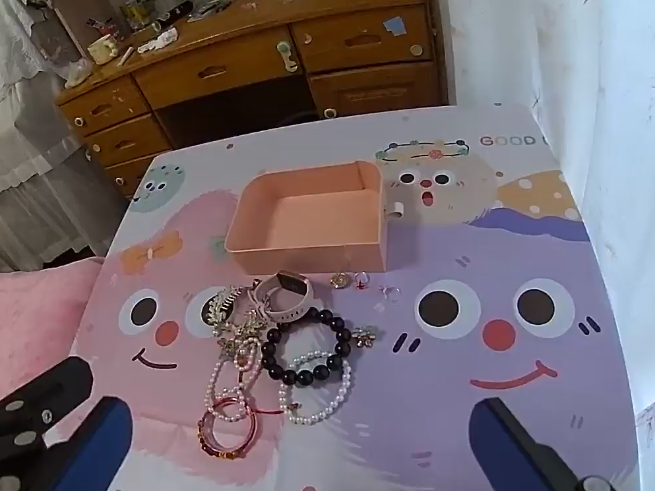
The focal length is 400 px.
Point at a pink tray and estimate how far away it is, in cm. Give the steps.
Position in the image: (307, 219)
Opposite edges: (232, 220), (383, 216)
Span in the image = sqrt((383 - 232)^2 + (220 - 216)^2) = 151 px
True span: about 18.4 cm
Depth = focal length * true span / span in the image = 400 * 18.4 / 151 = 48.7 cm
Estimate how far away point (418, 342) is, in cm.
37.5
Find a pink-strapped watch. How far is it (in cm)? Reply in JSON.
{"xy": [285, 294], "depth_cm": 45.3}
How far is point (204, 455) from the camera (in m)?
0.370
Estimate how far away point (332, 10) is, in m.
0.808
